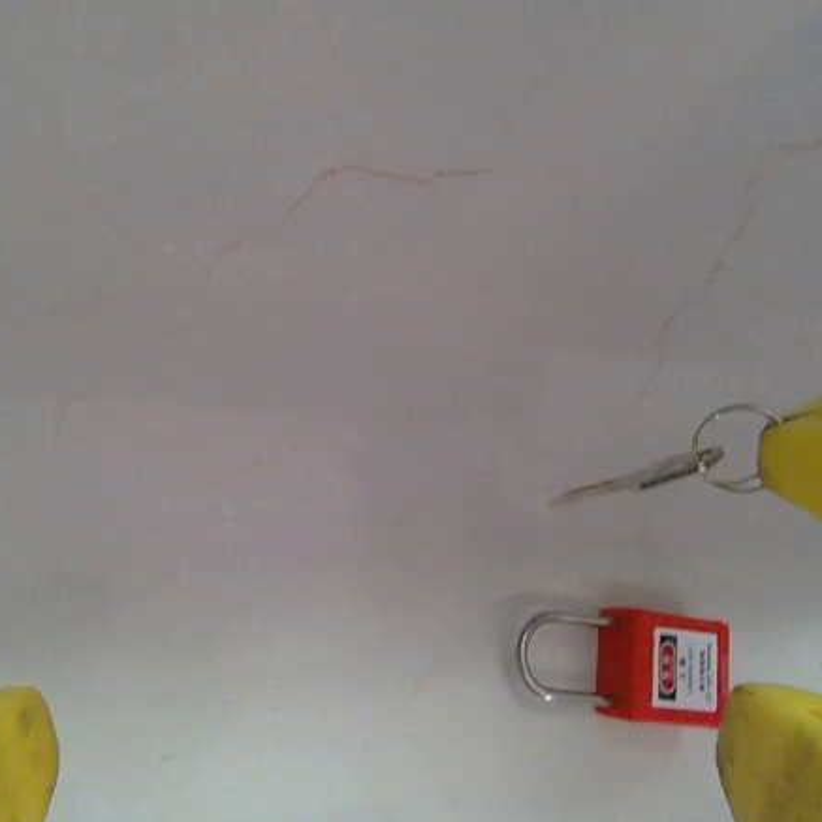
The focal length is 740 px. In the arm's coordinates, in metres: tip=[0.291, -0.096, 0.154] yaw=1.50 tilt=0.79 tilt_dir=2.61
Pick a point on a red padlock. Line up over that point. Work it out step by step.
Red padlock: at (663, 663)
Going straight down, the gripper lands at: (192, 674)
Gap right in the image ≈ 0.159 m
Gap up in the image ≈ -0.001 m
Image right, in the arm's axes = (cos(yaw), sin(yaw)) = (cos(1.50), sin(1.50)) = (0.071, 0.997)
Image up, in the arm's axes = (-sin(yaw), cos(yaw)) = (-0.997, 0.071)
Move = gap right × image right + gap up × image up = 0.159 × (0.071, 0.997) + (-0.001) × (-0.997, 0.071) = (0.012, 0.158) m
New position = tip + move = (0.291, -0.096) + (0.012, 0.158) = (0.303, 0.062) m
Length of the move = √(0.012² + 0.158²) = 0.158 m
Lined up to begin with (within 0.02 m)? 0.158 ≥ 0.02, so no
